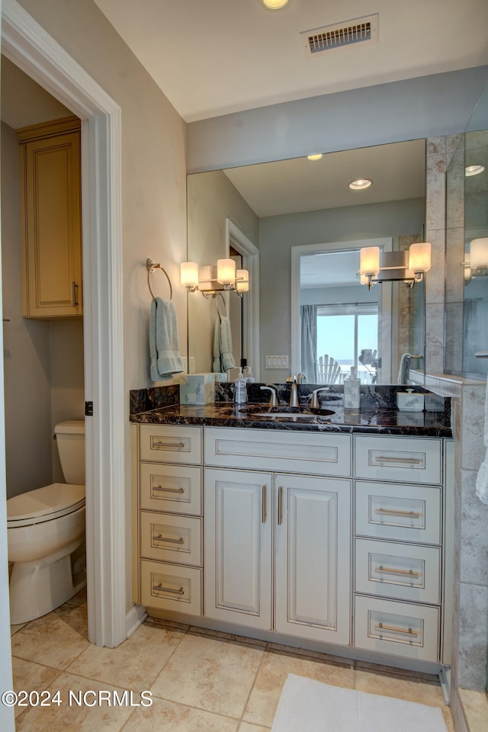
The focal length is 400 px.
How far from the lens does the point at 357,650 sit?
152 cm

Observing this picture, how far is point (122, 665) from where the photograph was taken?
1.51m

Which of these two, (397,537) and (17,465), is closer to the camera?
(397,537)

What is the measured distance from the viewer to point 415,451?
1.41 meters

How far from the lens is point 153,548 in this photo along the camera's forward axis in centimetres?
173

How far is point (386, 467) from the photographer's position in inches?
56.8

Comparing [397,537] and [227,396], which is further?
[227,396]

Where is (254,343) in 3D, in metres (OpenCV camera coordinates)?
(0.06, -0.13, 2.28)

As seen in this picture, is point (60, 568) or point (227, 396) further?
point (227, 396)

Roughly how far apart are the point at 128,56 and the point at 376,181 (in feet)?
4.19

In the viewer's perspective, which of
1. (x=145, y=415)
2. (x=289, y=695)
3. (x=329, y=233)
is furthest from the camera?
(x=329, y=233)

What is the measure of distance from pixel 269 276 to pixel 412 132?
978 mm

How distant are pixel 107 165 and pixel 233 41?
79 centimetres

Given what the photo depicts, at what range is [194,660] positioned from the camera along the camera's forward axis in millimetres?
1540

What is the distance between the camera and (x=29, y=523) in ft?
5.51

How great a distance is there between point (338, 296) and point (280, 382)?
552 millimetres

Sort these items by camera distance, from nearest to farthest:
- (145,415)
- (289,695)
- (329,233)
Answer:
1. (289,695)
2. (145,415)
3. (329,233)

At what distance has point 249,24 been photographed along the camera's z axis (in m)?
1.63

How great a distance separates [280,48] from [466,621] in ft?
7.64

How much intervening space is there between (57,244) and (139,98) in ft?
2.76

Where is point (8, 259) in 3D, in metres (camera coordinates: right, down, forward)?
(-1.31, -0.59, 2.21)

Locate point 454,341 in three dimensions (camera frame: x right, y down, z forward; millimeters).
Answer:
(966, -114, 1828)

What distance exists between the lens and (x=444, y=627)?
139 cm
